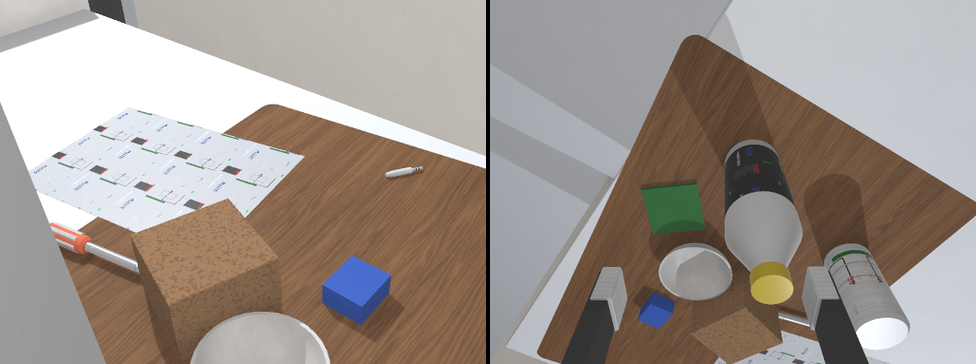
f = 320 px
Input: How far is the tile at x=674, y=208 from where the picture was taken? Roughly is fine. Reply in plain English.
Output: The distance from the camera to the tile at x=674, y=208 comes out to 17 inches.
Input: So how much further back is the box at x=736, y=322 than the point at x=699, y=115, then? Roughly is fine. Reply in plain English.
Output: The depth of the box at x=736, y=322 exceeds that of the point at x=699, y=115 by 3 inches.
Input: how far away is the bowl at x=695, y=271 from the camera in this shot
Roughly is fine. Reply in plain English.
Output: From where the picture was taken, the bowl at x=695, y=271 is about 19 inches away.
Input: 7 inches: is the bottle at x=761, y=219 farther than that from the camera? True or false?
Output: true
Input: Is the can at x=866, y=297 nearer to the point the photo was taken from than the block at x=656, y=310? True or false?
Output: true
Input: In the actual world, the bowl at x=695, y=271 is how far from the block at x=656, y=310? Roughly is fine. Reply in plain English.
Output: A straight line from the bowl at x=695, y=271 to the block at x=656, y=310 would be 4 inches long.
